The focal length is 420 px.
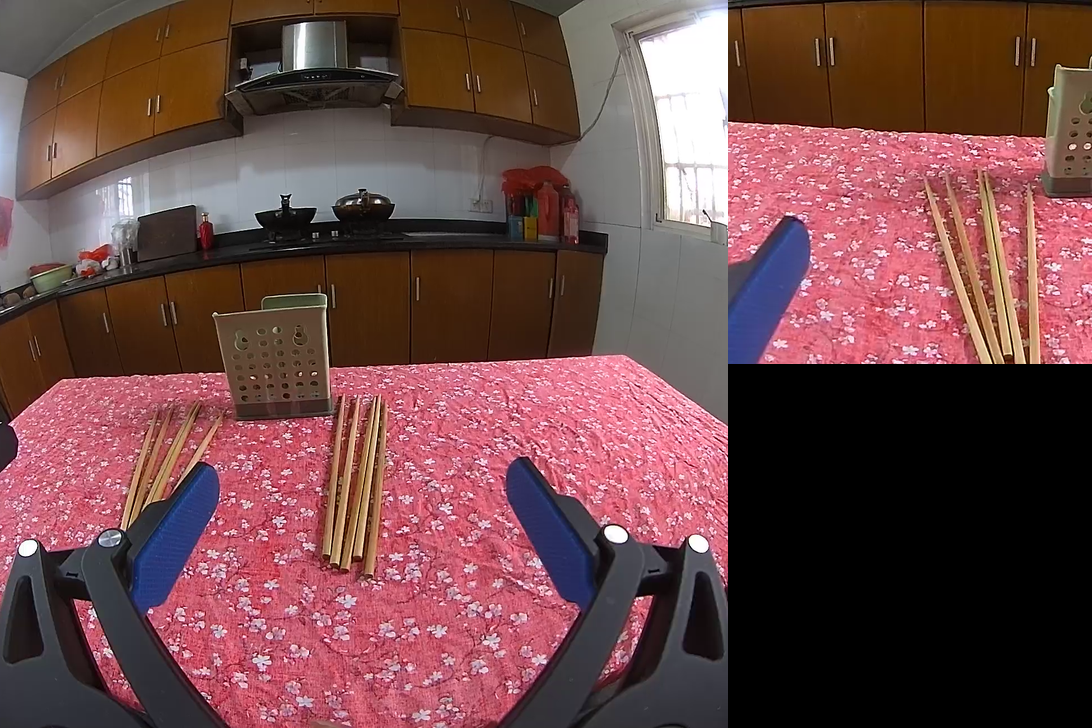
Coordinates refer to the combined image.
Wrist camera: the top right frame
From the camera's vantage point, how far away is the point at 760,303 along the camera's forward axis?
0.300ft

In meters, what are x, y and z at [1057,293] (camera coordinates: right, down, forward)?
(0.109, 0.089, 0.299)

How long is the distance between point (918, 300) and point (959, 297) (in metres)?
0.030

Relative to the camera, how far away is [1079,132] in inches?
14.86

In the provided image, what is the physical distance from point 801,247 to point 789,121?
5.414 ft

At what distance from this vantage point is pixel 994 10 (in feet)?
4.416

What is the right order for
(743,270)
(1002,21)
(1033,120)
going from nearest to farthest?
(743,270) < (1002,21) < (1033,120)

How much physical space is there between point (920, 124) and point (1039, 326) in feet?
4.521

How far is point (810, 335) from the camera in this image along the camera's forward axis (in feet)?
0.909

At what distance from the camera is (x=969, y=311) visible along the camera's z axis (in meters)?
0.289

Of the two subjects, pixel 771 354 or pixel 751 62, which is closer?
pixel 771 354

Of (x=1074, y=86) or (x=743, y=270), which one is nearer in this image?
(x=743, y=270)

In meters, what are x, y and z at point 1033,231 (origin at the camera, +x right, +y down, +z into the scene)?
(0.109, 0.046, 0.363)

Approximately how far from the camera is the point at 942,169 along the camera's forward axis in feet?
1.583

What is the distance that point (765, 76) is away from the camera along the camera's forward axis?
5.226 feet

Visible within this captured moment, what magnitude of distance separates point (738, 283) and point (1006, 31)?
1.454m

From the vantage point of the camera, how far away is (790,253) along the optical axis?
0.110 metres
